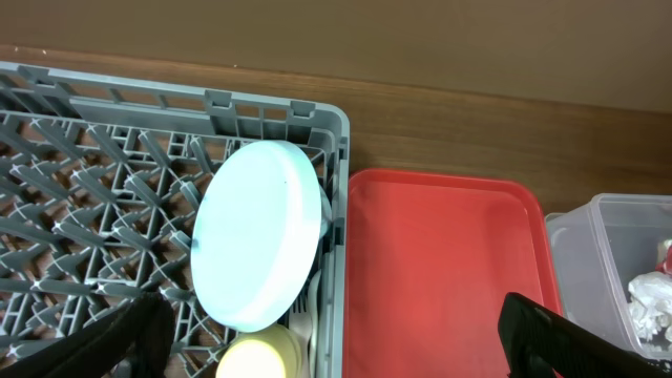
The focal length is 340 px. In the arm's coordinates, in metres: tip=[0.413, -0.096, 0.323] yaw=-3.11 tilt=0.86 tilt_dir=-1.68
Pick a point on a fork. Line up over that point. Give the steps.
Fork: pixel (299, 315)
Spot straight below the gripper: (290, 323)
Error right in the picture ~ 0.009 m
Error up in the picture ~ 0.008 m
Picture right, in the arm's axes = (cos(yaw), sin(yaw)) = (cos(-3.11), sin(-3.11)) = (-1.000, -0.032)
Picture up, in the arm's axes = (-sin(yaw), cos(yaw)) = (0.032, -1.000)
Move = error right * picture right + error up * picture up = 0.009 * (-1.000, -0.032) + 0.008 * (0.032, -1.000) = (-0.009, -0.008) m
New position = tip + move = (0.413, -0.096) + (-0.009, -0.008) = (0.404, -0.104) m
Length of the move = sqrt((-0.009)**2 + (-0.008)**2) = 0.012 m
Lined up before the move (within 0.02 m)? 0.012 < 0.02, so yes
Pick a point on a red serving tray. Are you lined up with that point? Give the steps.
Red serving tray: pixel (448, 248)
Spot straight below the gripper: (290, 323)
Error right in the picture ~ 0.210 m
Error up in the picture ~ 0.097 m
Picture right, in the arm's axes = (cos(yaw), sin(yaw)) = (cos(-3.11), sin(-3.11)) = (-1.000, -0.032)
Picture up, in the arm's axes = (-sin(yaw), cos(yaw)) = (0.032, -1.000)
Move = error right * picture right + error up * picture up = 0.210 * (-1.000, -0.032) + 0.097 * (0.032, -1.000) = (-0.207, -0.104) m
New position = tip + move = (0.413, -0.096) + (-0.207, -0.104) = (0.206, -0.200) m
Length of the move = sqrt((-0.207)**2 + (-0.104)**2) = 0.232 m
Lined up (within 0.02 m)? 0.232 >= 0.02, so no
